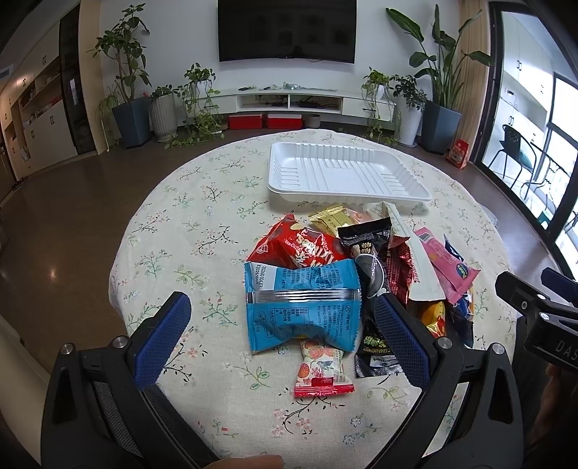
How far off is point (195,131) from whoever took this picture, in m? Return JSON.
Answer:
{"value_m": 1.897}
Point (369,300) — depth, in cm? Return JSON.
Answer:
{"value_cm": 17.5}
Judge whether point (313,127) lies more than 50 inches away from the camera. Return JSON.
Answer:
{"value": true}
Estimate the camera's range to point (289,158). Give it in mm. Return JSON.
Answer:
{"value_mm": 454}
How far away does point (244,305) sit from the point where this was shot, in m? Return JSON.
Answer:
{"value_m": 0.212}
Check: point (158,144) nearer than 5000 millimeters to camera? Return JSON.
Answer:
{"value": true}
